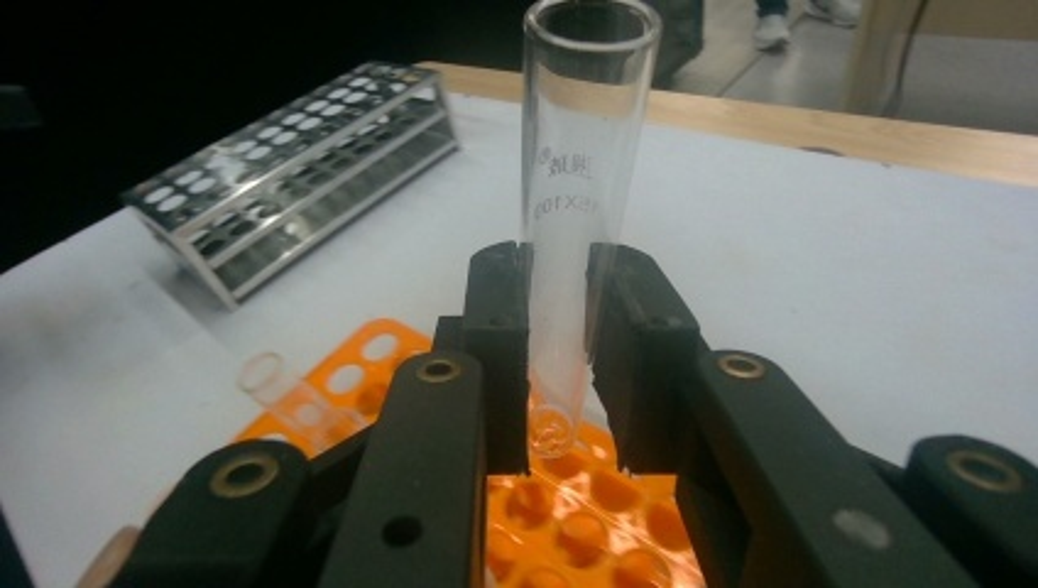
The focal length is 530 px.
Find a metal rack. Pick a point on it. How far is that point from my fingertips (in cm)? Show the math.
Where the fingertips would meet: pixel (560, 324), depth ≈ 11.2 cm
Metal rack: pixel (260, 194), depth ≈ 38.2 cm
Forward = object depth − fingertip depth = 38.2 − 11.2 = 27.0 cm
Right of the fingertips ≈ -19.4 cm
Down from the fingertips ≈ -7.7 cm
Straight-line distance = √(forward² + right² + down²) = √(27.0² + (-19.4)² + (-7.7)²) = 34.1 cm
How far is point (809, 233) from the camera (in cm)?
33.1
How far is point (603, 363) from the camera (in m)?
0.091
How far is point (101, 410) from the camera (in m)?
0.336
